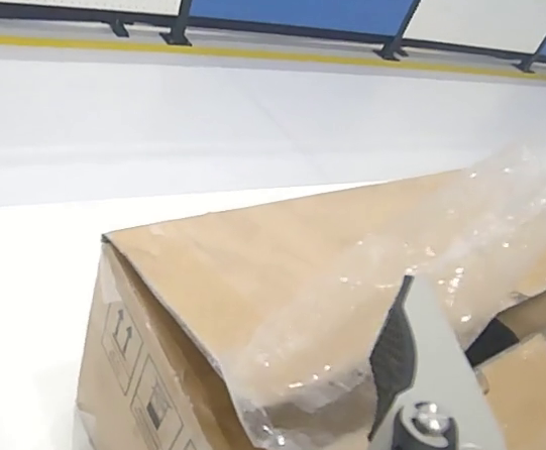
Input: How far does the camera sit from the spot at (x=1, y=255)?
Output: 0.37 m
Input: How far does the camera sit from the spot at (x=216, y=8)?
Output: 2.51 m
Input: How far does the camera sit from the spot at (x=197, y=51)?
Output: 2.45 m
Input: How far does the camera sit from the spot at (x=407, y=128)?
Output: 2.52 m
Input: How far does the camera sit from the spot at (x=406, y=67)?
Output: 3.25 m
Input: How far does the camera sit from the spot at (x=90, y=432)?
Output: 0.28 m
